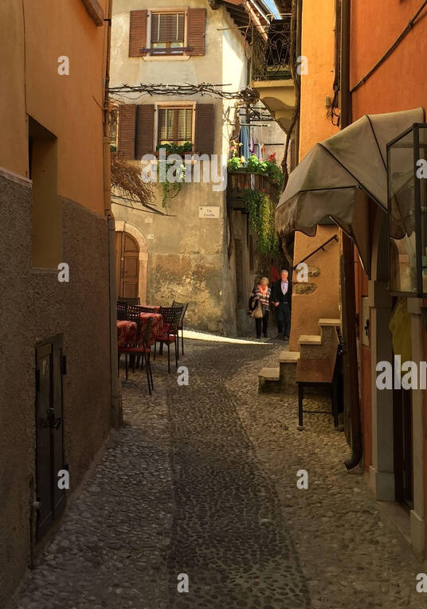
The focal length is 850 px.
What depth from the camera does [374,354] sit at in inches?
303

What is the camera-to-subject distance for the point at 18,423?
5.27m

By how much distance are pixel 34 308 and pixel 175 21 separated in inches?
753

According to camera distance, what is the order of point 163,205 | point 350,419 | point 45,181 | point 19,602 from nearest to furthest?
point 19,602 → point 45,181 → point 350,419 → point 163,205

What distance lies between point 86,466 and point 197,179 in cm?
1550

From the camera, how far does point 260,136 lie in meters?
30.5

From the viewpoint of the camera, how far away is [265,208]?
2573cm

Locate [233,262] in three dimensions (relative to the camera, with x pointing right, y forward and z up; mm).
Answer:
(561, 24680, 1230)

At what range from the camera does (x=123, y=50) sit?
23.3 meters

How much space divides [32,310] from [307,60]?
8828 mm

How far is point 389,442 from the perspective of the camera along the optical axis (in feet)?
25.0

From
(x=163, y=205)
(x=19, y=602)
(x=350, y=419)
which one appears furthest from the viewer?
(x=163, y=205)

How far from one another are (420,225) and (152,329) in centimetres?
881

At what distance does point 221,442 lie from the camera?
381 inches

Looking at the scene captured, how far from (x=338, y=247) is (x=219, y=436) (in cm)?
416

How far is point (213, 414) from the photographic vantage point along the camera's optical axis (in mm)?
11248

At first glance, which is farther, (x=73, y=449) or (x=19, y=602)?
(x=73, y=449)

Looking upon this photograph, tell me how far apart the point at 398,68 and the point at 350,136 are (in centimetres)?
89

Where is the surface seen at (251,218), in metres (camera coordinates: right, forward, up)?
(1.12, 25.18, 2.55)

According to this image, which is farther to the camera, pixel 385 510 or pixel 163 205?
pixel 163 205

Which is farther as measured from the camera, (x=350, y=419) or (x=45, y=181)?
(x=350, y=419)

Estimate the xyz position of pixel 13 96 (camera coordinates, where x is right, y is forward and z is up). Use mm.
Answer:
(-1287, 5353, 1336)

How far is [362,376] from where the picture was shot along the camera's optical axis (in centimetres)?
865
